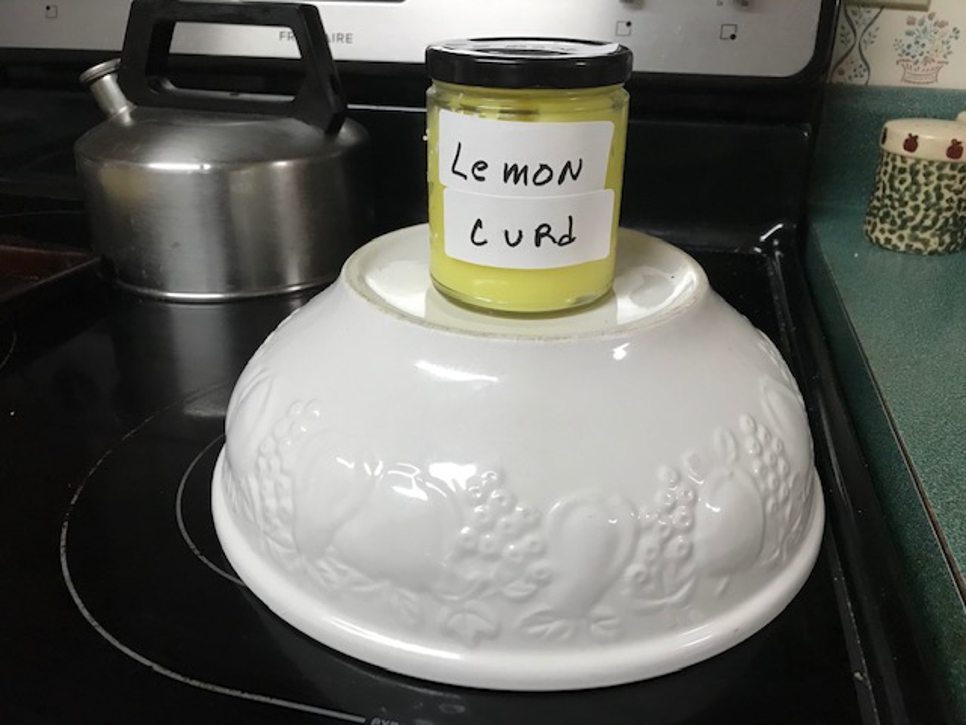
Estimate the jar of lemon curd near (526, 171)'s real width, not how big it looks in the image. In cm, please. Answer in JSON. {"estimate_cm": 7.2}
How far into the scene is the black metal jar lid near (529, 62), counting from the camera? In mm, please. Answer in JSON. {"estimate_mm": 484}
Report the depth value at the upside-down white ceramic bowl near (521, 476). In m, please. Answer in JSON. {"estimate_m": 0.487}
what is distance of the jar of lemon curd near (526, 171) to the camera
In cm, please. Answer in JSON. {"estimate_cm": 51.1}
